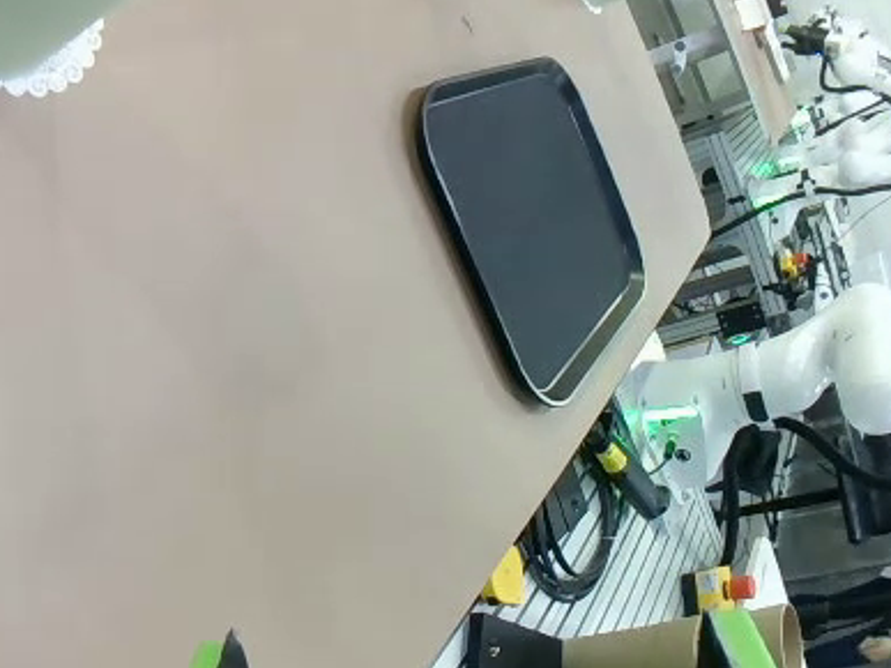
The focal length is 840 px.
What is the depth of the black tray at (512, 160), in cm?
71.2
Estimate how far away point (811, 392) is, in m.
1.075
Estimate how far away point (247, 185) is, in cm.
42.3
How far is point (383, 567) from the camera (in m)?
0.445
